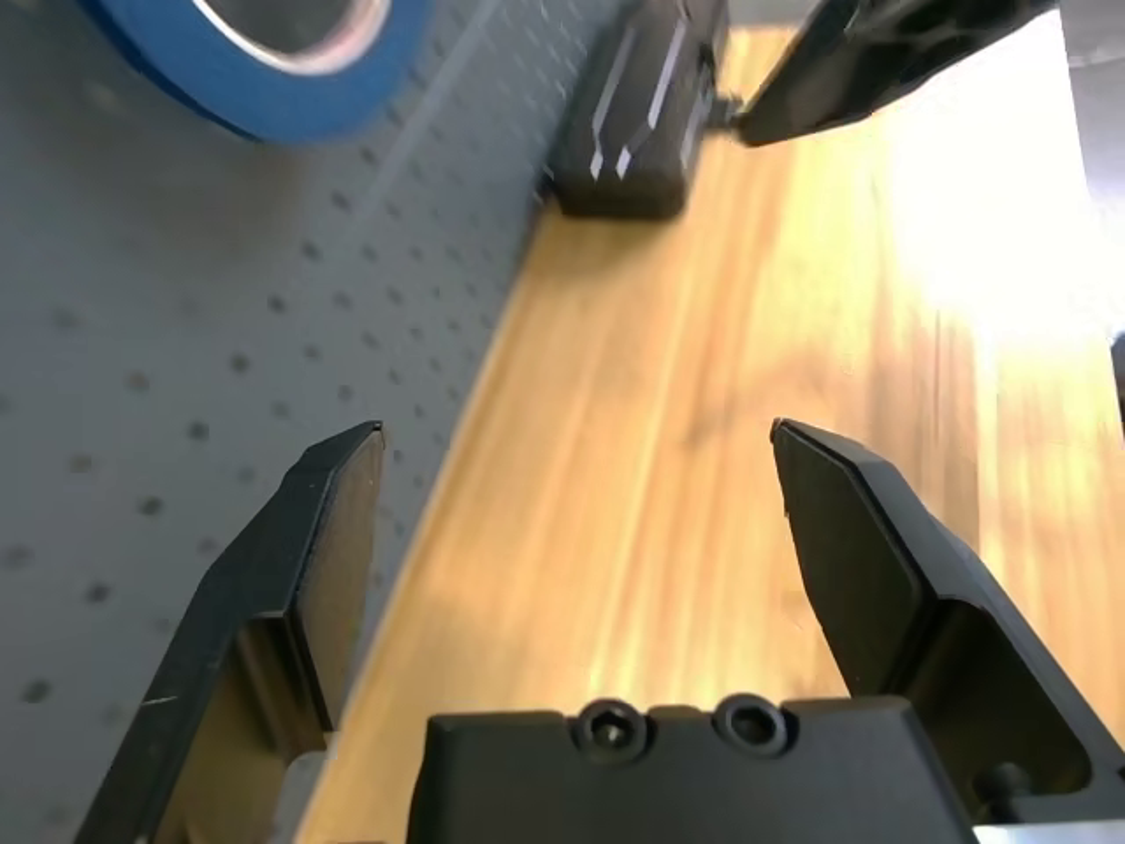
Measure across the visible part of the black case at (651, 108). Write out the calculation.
Actual size ≈ 8.9 cm
Edge pixels: (578, 88), (706, 124)
Apparent size = sqrt((706 - 578)^2 + (124 - 88)^2) = 133 px
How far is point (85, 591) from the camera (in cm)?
16.8
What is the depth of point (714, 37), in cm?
47.2
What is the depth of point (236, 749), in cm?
7.5
